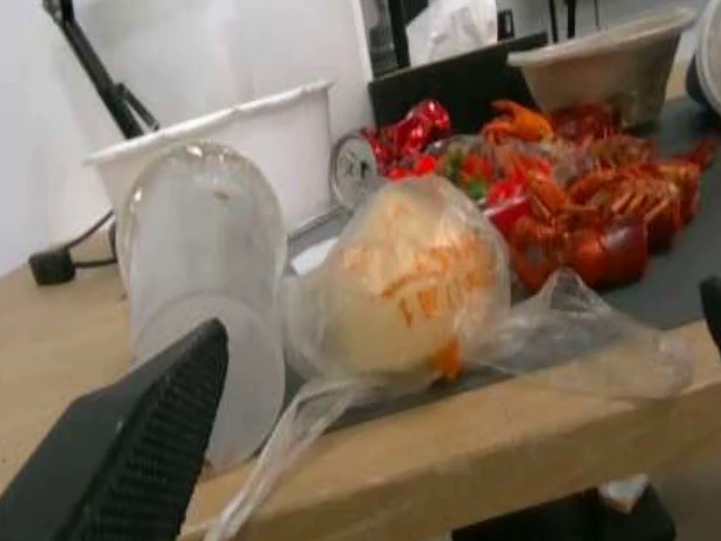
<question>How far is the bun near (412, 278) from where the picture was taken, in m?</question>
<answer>0.210 m</answer>
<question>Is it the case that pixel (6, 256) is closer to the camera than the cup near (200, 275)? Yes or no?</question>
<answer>no</answer>
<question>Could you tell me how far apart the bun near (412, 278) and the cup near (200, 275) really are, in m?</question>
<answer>0.078 m</answer>
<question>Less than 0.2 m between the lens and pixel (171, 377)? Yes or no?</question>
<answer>yes</answer>
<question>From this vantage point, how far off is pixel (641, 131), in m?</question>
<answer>0.484 m</answer>
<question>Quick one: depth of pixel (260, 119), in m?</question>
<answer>0.455 m</answer>
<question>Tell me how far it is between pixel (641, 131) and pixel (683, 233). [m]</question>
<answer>0.235 m</answer>
